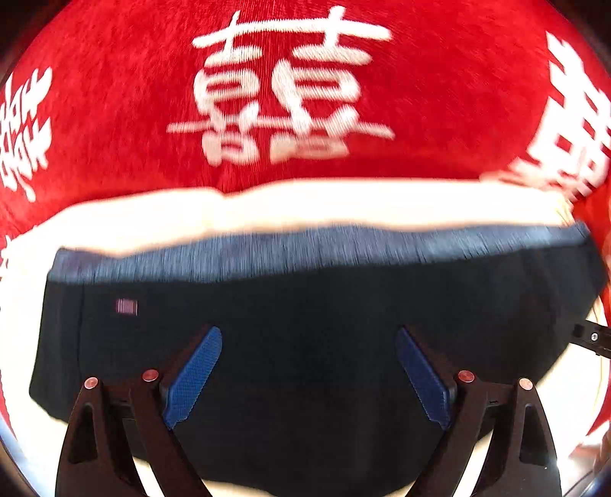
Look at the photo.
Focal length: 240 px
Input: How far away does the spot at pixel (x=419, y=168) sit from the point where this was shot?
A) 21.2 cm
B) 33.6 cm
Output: A
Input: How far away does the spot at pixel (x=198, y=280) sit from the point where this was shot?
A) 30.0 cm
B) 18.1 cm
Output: B
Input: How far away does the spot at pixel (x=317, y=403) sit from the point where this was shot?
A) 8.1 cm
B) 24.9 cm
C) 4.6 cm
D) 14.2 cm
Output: D
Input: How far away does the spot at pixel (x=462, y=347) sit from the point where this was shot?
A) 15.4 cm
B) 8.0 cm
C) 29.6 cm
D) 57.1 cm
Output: A
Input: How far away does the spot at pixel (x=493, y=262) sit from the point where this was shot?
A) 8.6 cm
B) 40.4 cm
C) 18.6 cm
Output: C
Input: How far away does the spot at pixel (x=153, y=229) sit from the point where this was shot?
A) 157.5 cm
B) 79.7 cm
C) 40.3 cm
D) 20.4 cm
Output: D
